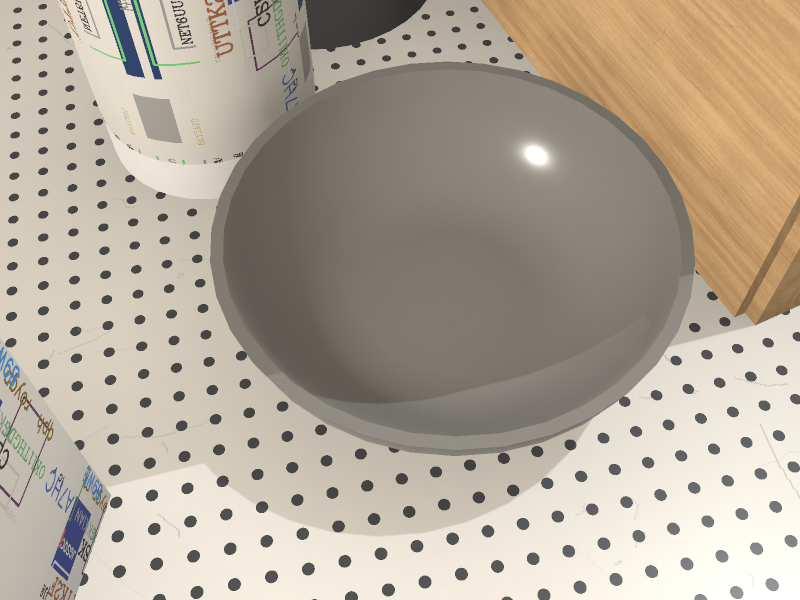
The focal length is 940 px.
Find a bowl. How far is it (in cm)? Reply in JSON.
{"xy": [452, 257], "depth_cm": 25.4}
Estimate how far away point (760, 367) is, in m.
0.239
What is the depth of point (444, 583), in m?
0.210
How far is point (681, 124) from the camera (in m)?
0.237
